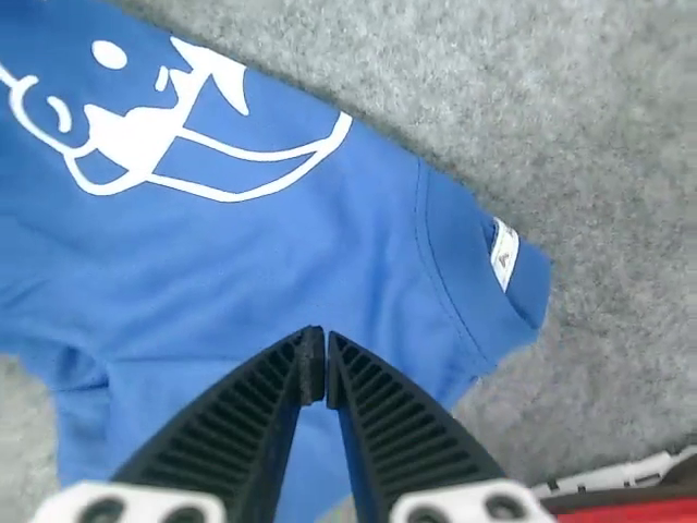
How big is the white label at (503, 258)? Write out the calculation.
True size ~ 2.6 cm
Endpoints: (501, 287), (507, 226)
Apparent size = sqrt((507 - 501)**2 + (287 - 226)**2) = 61 px
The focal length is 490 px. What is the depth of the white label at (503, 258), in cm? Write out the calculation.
Depth = focal length * true size / apparent size = 490 * 2.6 / 61 = 20.9 cm
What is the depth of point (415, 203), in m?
0.20
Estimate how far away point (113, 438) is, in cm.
23.4
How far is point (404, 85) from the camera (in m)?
0.19
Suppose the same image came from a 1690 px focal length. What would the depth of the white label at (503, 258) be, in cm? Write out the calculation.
Depth = focal length * true size / apparent size = 1690 * 2.6 / 61 = 72.0 cm
